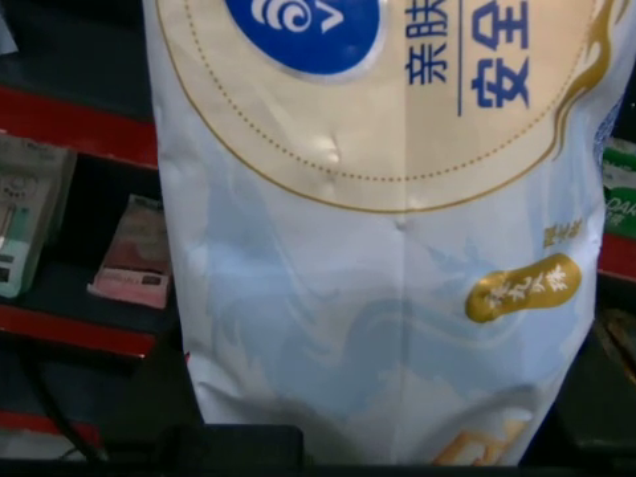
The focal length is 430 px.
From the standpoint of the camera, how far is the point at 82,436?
0.94m

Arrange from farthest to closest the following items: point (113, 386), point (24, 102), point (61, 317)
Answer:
point (113, 386) → point (61, 317) → point (24, 102)

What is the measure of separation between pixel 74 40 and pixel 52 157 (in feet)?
1.15

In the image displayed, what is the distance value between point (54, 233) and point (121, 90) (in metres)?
0.46

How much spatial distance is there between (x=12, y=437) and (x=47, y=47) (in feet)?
3.09

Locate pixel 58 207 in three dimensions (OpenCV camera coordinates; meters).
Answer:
(-0.431, -0.052, 0.738)

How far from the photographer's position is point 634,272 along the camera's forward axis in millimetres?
440

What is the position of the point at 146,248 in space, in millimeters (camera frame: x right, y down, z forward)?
(-289, 18, 748)

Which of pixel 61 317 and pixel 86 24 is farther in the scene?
pixel 61 317

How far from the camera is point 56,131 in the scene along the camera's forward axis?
0.39 metres

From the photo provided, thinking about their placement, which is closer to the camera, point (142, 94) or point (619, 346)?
point (142, 94)

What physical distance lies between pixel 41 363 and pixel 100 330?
429 millimetres

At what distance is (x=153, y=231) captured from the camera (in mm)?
770

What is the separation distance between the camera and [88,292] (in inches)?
28.00

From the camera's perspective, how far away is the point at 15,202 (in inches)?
27.08

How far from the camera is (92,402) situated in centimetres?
96.2

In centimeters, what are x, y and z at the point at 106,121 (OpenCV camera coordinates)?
(-18.2, -10.1, 38.1)

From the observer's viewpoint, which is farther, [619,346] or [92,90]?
[619,346]

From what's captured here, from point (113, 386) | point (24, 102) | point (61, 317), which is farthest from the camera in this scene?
point (113, 386)

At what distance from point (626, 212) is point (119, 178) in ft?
2.59

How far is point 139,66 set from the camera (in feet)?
1.39

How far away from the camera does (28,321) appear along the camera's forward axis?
682 mm

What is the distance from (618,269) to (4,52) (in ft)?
2.03
